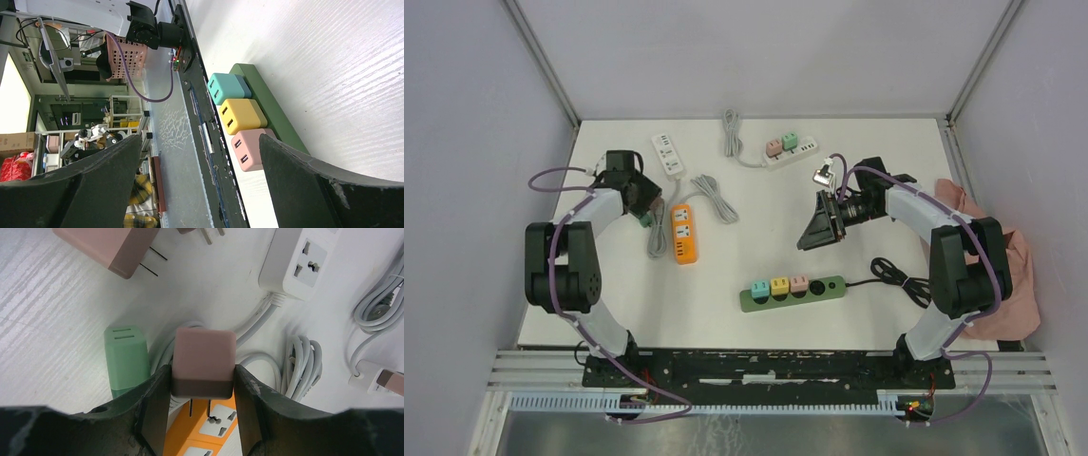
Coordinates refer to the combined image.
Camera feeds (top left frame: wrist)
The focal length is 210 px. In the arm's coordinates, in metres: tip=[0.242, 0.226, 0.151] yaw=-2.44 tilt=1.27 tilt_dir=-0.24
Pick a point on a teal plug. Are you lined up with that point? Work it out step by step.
Teal plug: pixel (226, 88)
Spot straight below the gripper: (321, 129)
Offset right in the image ≈ -0.076 m
Offset up in the image ≈ 0.048 m
Image right, in the arm's axes = (cos(yaw), sin(yaw)) = (cos(-2.44), sin(-2.44)) = (-0.764, -0.645)
Image up, in the arm's axes = (-sin(yaw), cos(yaw)) = (0.645, -0.764)
Move = offset right × image right + offset up × image up = -0.076 × (-0.764, -0.645) + 0.048 × (0.645, -0.764) = (0.089, 0.012) m
Goal = tip + move = (0.242, 0.226) + (0.089, 0.012) = (0.331, 0.238) m
Length of the move = √(0.089² + 0.012²) = 0.090 m
Lined up (within 0.02 m)? 0.090 ≥ 0.02, so no
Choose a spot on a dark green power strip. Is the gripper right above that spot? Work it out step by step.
Dark green power strip: pixel (273, 112)
Spot straight below the gripper: (321, 129)
Offset right in the image ≈ -0.050 m
Offset up in the image ≈ 0.019 m
Image right, in the arm's axes = (cos(yaw), sin(yaw)) = (cos(-2.44), sin(-2.44)) = (-0.764, -0.645)
Image up, in the arm's axes = (-sin(yaw), cos(yaw)) = (0.645, -0.764)
Move = offset right × image right + offset up × image up = -0.050 × (-0.764, -0.645) + 0.019 × (0.645, -0.764) = (0.050, 0.018) m
Goal = tip + move = (0.242, 0.226) + (0.050, 0.018) = (0.292, 0.244) m
Length of the move = √(0.050² + 0.018²) = 0.053 m
Lined up (within 0.02 m)? 0.053 ≥ 0.02, so no
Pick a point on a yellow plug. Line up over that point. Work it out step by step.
Yellow plug: pixel (241, 116)
Spot straight below the gripper: (321, 129)
Offset right in the image ≈ -0.049 m
Offset up in the image ≈ 0.013 m
Image right, in the arm's axes = (cos(yaw), sin(yaw)) = (cos(-2.44), sin(-2.44)) = (-0.764, -0.645)
Image up, in the arm's axes = (-sin(yaw), cos(yaw)) = (0.645, -0.764)
Move = offset right × image right + offset up × image up = -0.049 × (-0.764, -0.645) + 0.013 × (0.645, -0.764) = (0.046, 0.022) m
Goal = tip + move = (0.242, 0.226) + (0.046, 0.022) = (0.288, 0.248) m
Length of the move = √(0.046² + 0.022²) = 0.051 m
Already lined up (within 0.02 m)? 0.051 ≥ 0.02, so no
